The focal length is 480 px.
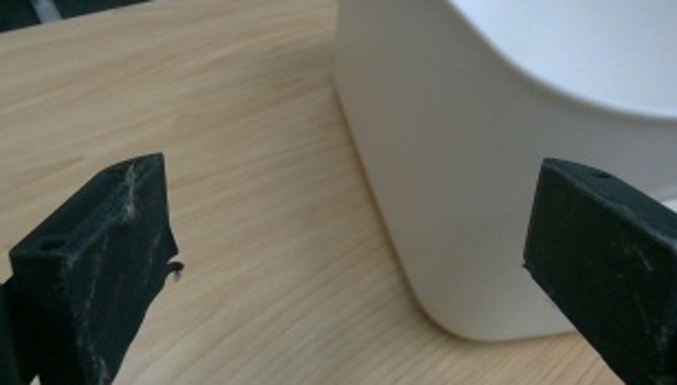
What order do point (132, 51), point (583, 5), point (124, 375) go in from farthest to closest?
point (132, 51) > point (583, 5) > point (124, 375)

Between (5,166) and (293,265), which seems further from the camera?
(5,166)

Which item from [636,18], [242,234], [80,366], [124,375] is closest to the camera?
[80,366]

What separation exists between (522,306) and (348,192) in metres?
0.13

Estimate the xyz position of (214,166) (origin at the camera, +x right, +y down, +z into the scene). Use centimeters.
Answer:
(-8.1, -1.7, 30.5)

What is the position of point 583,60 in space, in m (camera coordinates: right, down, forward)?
(0.167, -0.091, 0.334)

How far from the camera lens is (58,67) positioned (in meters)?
0.36

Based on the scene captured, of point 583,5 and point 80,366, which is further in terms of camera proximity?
point 583,5

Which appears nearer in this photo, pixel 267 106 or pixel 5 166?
pixel 5 166

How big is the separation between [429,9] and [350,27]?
124 mm

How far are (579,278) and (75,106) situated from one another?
1.140 feet

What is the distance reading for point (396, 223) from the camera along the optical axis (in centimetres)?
25.5

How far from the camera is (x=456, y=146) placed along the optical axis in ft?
0.60

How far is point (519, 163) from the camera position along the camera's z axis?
0.15 m

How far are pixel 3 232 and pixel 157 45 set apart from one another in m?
0.21

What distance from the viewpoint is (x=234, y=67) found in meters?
0.39

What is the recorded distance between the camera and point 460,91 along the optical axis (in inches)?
6.82

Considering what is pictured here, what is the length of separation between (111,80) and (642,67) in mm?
367

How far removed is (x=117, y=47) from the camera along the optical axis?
0.39 m

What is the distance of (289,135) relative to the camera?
33.3 cm

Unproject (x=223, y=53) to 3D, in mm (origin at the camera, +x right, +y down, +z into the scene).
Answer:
(-99, -119, 399)

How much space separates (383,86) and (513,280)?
116 millimetres

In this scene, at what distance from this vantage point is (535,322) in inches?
8.75
